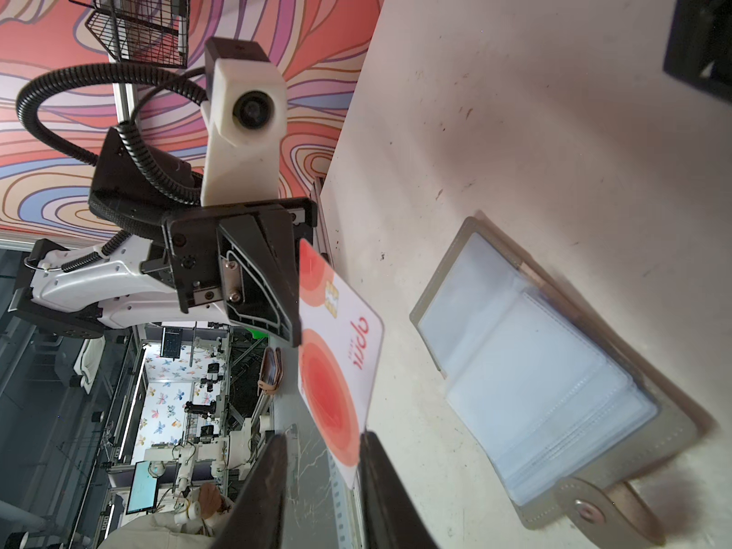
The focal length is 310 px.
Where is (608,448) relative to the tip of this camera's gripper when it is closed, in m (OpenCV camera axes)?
(0.122, 0.023, 0.062)

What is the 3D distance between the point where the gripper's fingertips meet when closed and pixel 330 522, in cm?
42.7

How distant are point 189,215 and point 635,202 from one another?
0.227 meters

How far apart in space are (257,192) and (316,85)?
1.504 ft

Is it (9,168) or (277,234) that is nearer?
(277,234)

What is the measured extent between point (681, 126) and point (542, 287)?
0.282 feet

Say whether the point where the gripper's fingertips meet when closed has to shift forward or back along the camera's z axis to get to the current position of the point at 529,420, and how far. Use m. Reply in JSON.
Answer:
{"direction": "forward", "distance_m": 0.091}

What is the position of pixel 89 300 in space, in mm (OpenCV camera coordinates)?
(-320, 28, 314)

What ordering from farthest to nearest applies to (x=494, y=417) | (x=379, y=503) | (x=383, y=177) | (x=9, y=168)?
(x=9, y=168)
(x=383, y=177)
(x=494, y=417)
(x=379, y=503)

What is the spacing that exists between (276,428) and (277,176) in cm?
74.6

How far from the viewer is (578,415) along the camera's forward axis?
165 millimetres

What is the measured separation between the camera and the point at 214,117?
0.469 ft

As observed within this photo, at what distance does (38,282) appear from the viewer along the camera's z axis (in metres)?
0.306

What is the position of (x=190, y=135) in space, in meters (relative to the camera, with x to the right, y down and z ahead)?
(-0.344, -0.255, 0.558)

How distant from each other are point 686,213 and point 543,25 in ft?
0.478

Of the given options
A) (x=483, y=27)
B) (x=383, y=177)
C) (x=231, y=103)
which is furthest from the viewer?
(x=383, y=177)

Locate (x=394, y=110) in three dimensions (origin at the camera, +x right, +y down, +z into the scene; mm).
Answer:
(32, -188, 385)

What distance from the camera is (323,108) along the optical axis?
1.926ft

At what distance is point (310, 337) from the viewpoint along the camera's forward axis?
0.420 ft

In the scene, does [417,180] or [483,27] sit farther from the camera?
[417,180]

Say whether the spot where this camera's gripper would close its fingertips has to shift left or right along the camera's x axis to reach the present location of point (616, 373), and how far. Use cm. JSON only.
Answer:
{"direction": "right", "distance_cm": 12.5}

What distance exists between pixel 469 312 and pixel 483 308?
0.044ft

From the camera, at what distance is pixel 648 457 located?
145 millimetres

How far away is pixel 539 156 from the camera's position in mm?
209

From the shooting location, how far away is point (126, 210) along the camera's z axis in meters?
0.197

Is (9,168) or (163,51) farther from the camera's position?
(9,168)

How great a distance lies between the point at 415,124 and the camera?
1.116 feet
